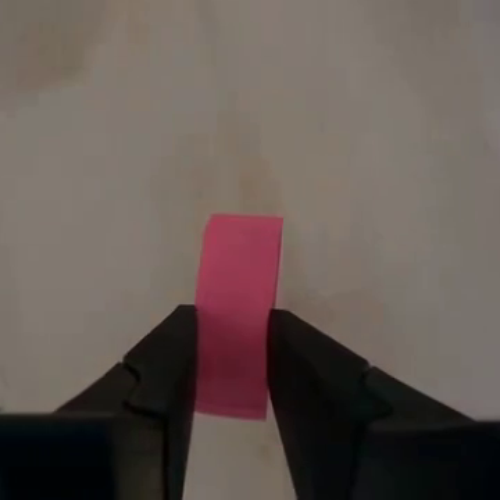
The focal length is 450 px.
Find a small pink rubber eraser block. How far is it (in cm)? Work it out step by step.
Position in the image: (242, 236)
Edge pixels: (226, 415), (243, 216)
Apparent size = sqrt((243 - 226)^2 + (415 - 216)^2) = 200 px
Physical size ≈ 4.8 cm
Distance = focal length * physical size / apparent size = 450 * 4.8 / 200 = 10.8 cm
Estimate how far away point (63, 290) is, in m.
0.173
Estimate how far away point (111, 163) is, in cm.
17.6
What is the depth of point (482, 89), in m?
0.162
